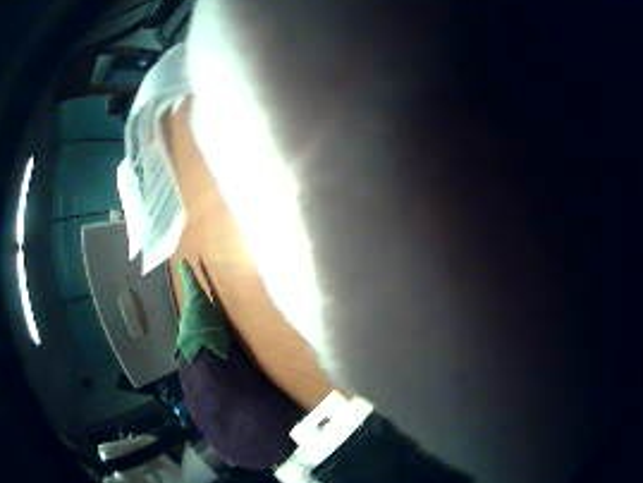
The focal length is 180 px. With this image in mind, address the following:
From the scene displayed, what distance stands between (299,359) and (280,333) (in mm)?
24

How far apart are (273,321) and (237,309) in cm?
4.6

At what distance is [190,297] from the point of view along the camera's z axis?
0.479ft

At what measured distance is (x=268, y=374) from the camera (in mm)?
140

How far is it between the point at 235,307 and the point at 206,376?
0.07 m

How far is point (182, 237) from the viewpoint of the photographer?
201mm

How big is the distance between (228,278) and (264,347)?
0.07 m

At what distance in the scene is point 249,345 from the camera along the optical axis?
147mm

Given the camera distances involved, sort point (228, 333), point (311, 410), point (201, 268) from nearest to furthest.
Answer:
point (311, 410) → point (228, 333) → point (201, 268)

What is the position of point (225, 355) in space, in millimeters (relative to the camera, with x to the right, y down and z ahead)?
(-85, 98, 128)

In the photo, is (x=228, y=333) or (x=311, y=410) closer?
(x=311, y=410)

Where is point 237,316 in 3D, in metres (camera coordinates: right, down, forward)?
(-0.077, 0.068, 0.148)

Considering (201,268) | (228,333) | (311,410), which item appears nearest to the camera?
(311,410)

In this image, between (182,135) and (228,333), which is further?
(182,135)

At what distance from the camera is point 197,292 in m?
0.15

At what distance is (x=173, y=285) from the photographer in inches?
10.58

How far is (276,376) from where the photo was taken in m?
0.14

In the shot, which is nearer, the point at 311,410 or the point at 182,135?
the point at 311,410

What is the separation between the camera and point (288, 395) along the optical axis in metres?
0.13

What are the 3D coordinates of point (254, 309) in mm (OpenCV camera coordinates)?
(-53, 53, 132)

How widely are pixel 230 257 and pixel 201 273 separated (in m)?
0.07

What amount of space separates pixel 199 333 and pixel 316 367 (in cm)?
10.6

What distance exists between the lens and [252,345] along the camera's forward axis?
14.4cm
